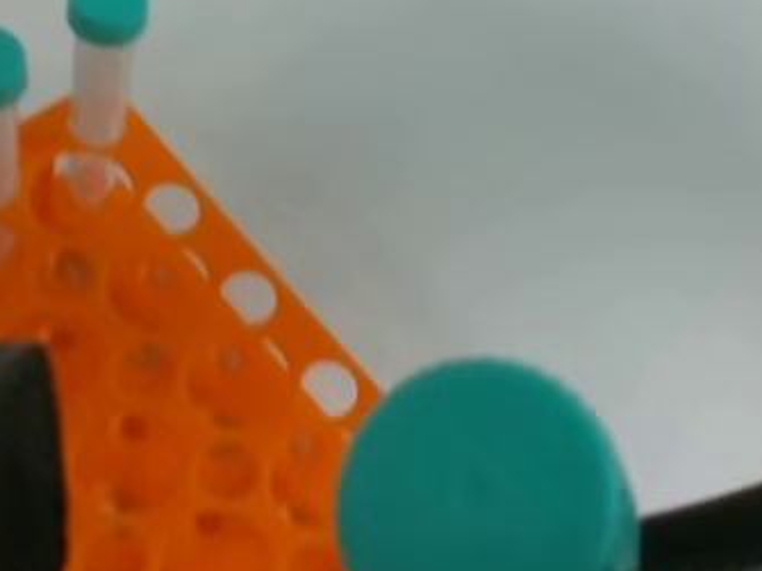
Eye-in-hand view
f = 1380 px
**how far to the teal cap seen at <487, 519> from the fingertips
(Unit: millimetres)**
39 millimetres

